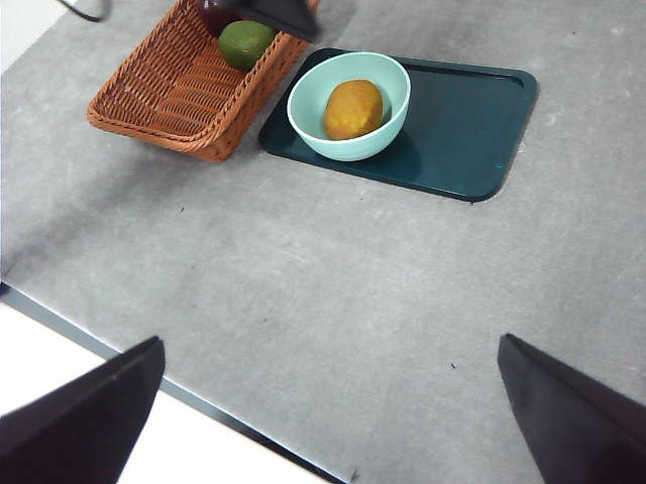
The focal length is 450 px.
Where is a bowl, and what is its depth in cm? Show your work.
Pixel: (308, 102)
Endpoints: (309, 146), (395, 61)
Apparent span = sqrt((395 - 309)^2 + (146 - 61)^2) = 121 px
Actual span: about 11.9 cm
Distance from the camera = focal length * actual span / apparent span = 450 * 11.9 / 121 = 44.3 cm
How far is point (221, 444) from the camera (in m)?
0.362
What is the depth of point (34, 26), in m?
0.749
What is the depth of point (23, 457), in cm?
7.4
